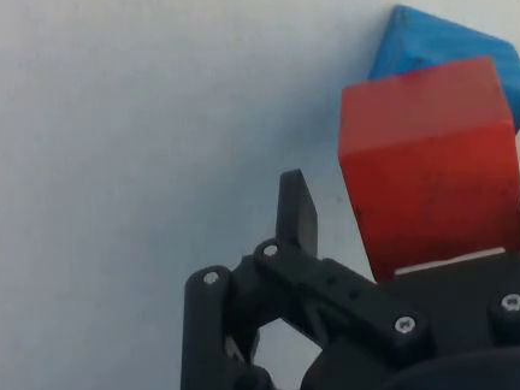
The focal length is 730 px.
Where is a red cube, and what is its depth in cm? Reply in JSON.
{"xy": [429, 159], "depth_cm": 20.5}
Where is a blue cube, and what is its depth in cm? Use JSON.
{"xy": [418, 41], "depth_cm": 25.0}
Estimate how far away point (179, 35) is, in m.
0.290
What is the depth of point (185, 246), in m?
0.349
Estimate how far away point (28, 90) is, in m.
0.306
